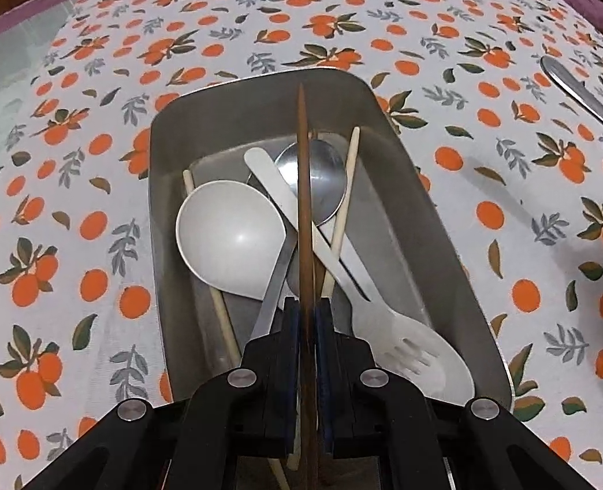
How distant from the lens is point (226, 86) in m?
0.184

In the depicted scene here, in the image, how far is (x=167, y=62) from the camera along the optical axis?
27.9 centimetres

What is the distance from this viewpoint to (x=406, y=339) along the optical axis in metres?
0.159

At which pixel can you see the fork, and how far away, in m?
[597,111], 0.105 m

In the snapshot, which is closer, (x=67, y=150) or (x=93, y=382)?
(x=93, y=382)

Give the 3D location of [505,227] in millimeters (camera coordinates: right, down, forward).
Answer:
(131, -9, 201)

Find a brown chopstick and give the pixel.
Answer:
[304,174]

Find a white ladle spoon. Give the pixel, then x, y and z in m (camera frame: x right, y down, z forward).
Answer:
(230, 238), at (-0.035, -0.003, 0.172)

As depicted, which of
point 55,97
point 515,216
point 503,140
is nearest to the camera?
point 515,216

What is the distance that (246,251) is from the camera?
0.566 feet

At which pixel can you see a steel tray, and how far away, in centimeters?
(401, 186), 17.6 centimeters

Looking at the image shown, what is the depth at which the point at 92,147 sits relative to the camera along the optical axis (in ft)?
0.774

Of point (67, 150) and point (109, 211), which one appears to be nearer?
point (109, 211)

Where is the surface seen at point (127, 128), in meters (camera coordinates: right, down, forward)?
(-0.136, -0.088, 0.243)

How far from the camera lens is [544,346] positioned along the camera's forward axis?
16.7cm

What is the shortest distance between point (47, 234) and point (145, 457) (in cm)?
21.0

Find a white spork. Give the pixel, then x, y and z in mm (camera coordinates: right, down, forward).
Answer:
(401, 348), at (46, 49, 157)

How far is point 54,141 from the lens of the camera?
0.239 m

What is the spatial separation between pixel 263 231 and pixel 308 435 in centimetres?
10.0

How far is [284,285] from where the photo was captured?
0.176 m

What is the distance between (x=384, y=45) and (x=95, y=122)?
26.6 cm

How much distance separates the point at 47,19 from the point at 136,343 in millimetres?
550
